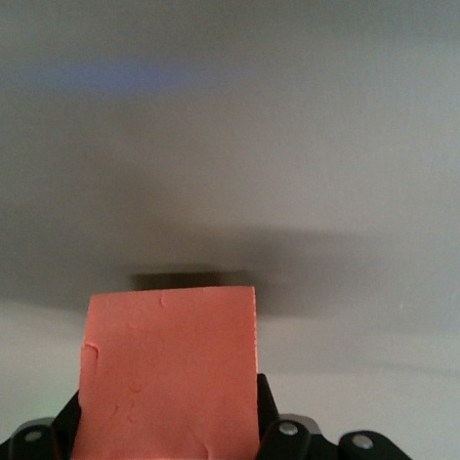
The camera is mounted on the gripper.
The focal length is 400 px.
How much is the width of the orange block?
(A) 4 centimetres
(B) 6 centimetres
B
